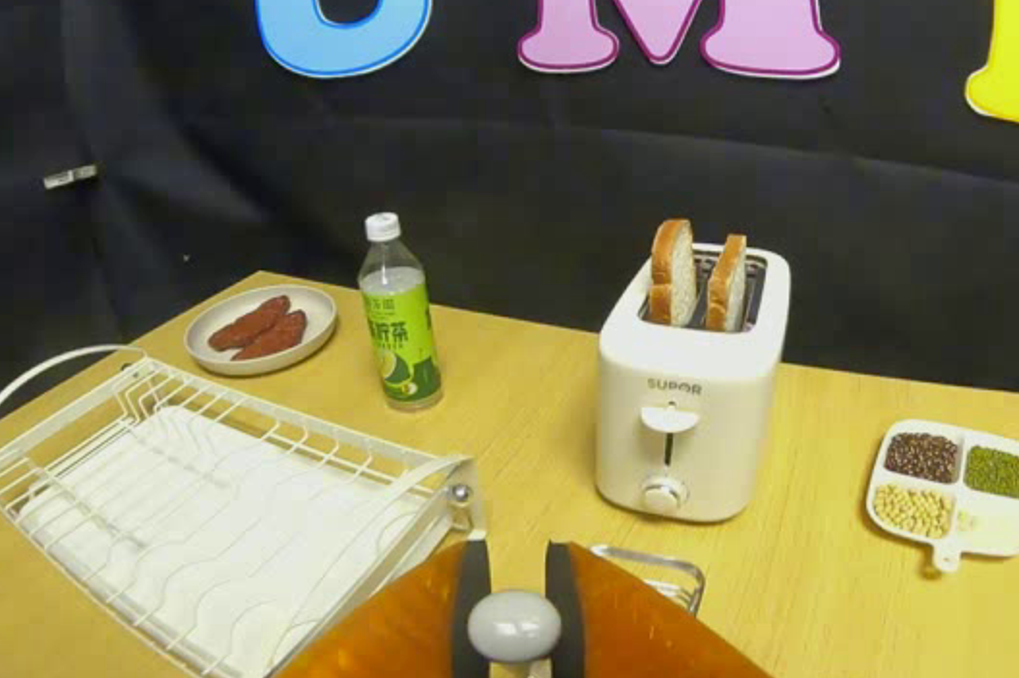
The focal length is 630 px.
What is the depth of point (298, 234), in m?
0.909
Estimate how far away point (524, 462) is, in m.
0.523
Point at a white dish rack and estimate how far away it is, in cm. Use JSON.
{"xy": [229, 516], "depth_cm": 45.2}
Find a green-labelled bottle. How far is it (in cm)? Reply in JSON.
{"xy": [393, 271], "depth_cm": 53.5}
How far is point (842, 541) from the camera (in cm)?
39.8
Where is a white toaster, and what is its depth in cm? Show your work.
Location: (685, 381)
Edge pixels: (600, 364), (772, 393)
Apparent size = sqrt((772 - 600)**2 + (393 - 364)**2) = 174 px
Real size ~ 11.4 cm
Depth = focal length * real size / apparent size = 630 * 11.4 / 174 = 41.3 cm
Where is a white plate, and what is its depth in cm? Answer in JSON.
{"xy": [306, 300], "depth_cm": 78.9}
